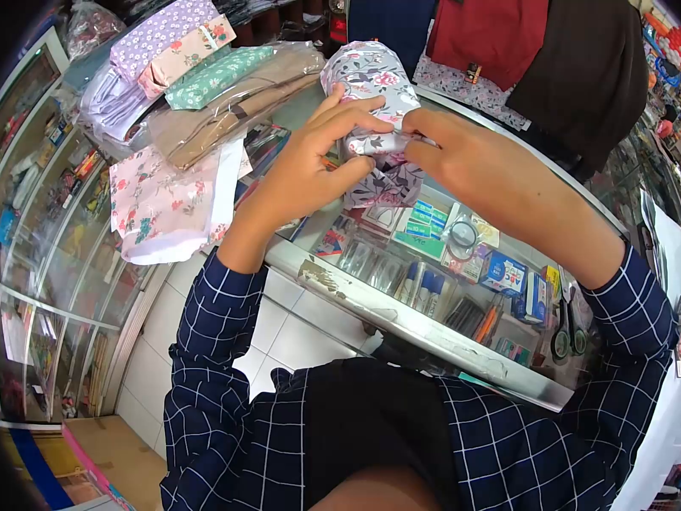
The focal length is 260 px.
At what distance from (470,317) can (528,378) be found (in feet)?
0.753

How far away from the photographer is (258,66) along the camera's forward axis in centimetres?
32.4

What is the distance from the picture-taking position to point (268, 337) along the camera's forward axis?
1.250 m

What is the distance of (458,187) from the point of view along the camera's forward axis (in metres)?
0.139

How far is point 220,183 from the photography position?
0.294 metres

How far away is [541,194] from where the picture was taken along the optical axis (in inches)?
4.63

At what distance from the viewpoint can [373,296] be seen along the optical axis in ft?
0.805

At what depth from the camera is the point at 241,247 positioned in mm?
219

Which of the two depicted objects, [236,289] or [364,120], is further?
[236,289]

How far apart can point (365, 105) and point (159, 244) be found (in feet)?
0.926

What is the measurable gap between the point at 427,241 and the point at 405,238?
0.043 metres

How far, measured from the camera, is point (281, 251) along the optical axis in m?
0.264

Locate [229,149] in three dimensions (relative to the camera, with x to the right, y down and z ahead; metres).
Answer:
(-0.151, -0.143, 0.311)

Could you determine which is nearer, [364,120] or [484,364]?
[364,120]

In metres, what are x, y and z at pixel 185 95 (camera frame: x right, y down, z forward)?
(-0.216, -0.218, 0.261)

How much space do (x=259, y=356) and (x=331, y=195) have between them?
3.997 ft

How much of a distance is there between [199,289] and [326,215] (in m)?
0.159

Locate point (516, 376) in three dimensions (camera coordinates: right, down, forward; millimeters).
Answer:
(186, 128, 209)

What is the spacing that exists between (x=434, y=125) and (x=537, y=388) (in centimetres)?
28.8

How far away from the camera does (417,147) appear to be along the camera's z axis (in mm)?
162
